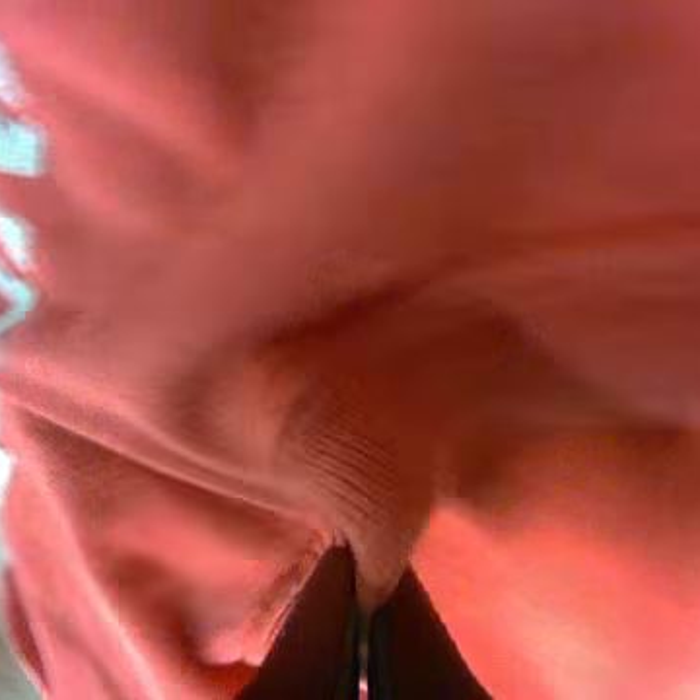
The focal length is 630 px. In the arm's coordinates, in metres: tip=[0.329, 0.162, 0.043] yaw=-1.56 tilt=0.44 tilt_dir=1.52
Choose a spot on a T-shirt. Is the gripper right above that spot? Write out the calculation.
T-shirt: at (477, 290)
Going straight down, the gripper lands at: (443, 454)
Error right in the picture ≈ 0.002 m
Error up in the picture ≈ 0.032 m
Picture right, in the arm's axes = (cos(yaw), sin(yaw)) = (cos(-1.56), sin(-1.56)) = (0.011, -1.000)
Picture up, in the arm's axes = (-sin(yaw), cos(yaw)) = (1.000, 0.011)
Move = error right * picture right + error up * picture up = 0.002 * (0.011, -1.000) + 0.032 * (1.000, 0.011) = (0.032, -0.002) m
Goal = tip + move = (0.329, 0.162) + (0.032, -0.002) = (0.361, 0.160) m
Length of the move = sqrt(0.032^2 + (-0.002)^2) = 0.032 m
Lined up (within 0.02 m)? 0.032 >= 0.02, so no
